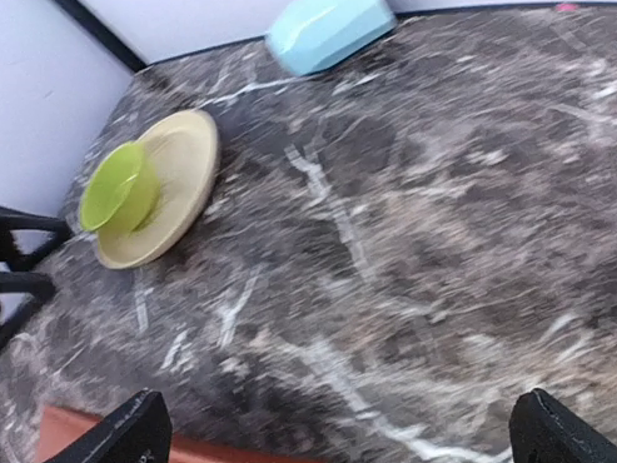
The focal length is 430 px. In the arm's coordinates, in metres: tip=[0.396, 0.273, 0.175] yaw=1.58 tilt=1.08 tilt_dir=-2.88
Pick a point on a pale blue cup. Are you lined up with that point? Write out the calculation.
Pale blue cup: pixel (343, 13)
Where the gripper would land, going straight down: (463, 432)
Gap right in the image ~ -0.043 m
Gap up in the image ~ 0.341 m
Image right, in the arm's axes = (cos(yaw), sin(yaw)) = (cos(1.58), sin(1.58)) = (-0.009, 1.000)
Image up, in the arm's axes = (-sin(yaw), cos(yaw)) = (-1.000, -0.009)
Move = gap right * image right + gap up * image up = -0.043 * (-0.009, 1.000) + 0.341 * (-1.000, -0.009) = (-0.341, -0.046) m
New position = tip + move = (0.396, 0.273) + (-0.341, -0.046) = (0.055, 0.227) m
Distance to move = sqrt((-0.341)**2 + (-0.046)**2) = 0.344 m
Lined up (within 0.02 m)? 0.344 >= 0.02, so no
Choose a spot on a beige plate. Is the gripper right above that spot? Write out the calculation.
Beige plate: pixel (182, 144)
Where the gripper would land, going straight down: (463, 432)
Gap right in the image ~ -0.277 m
Gap up in the image ~ 0.312 m
Image right, in the arm's axes = (cos(yaw), sin(yaw)) = (cos(1.58), sin(1.58)) = (-0.009, 1.000)
Image up, in the arm's axes = (-sin(yaw), cos(yaw)) = (-1.000, -0.009)
Move = gap right * image right + gap up * image up = -0.277 * (-0.009, 1.000) + 0.312 * (-1.000, -0.009) = (-0.310, -0.280) m
New position = tip + move = (0.396, 0.273) + (-0.310, -0.280) = (0.086, -0.007) m
Distance to move = sqrt((-0.310)**2 + (-0.280)**2) = 0.418 m
Lined up (within 0.02 m)? 0.418 >= 0.02, so no
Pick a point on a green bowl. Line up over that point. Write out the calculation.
Green bowl: pixel (129, 198)
Where the gripper would land, going straight down: (463, 432)
Gap right in the image ~ -0.297 m
Gap up in the image ~ 0.221 m
Image right, in the arm's axes = (cos(yaw), sin(yaw)) = (cos(1.58), sin(1.58)) = (-0.009, 1.000)
Image up, in the arm's axes = (-sin(yaw), cos(yaw)) = (-1.000, -0.009)
Move = gap right * image right + gap up * image up = -0.297 * (-0.009, 1.000) + 0.221 * (-1.000, -0.009) = (-0.218, -0.299) m
New position = tip + move = (0.396, 0.273) + (-0.218, -0.299) = (0.178, -0.026) m
Distance to move = sqrt((-0.218)**2 + (-0.299)**2) = 0.370 m
Lined up before the move (within 0.02 m)? 0.370 >= 0.02, so no
